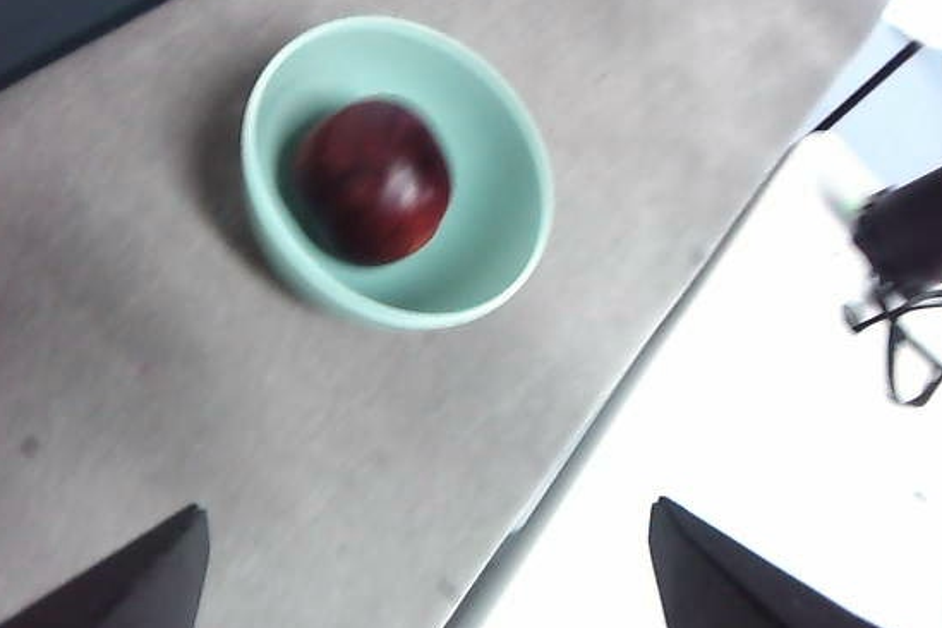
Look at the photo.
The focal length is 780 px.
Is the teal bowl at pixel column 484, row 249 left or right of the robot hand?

right

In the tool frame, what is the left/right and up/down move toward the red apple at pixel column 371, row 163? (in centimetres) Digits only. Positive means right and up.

[-2.2, 3.1]

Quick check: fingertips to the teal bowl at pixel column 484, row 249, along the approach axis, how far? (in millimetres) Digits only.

211

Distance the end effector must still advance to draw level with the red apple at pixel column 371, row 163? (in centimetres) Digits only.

17.7

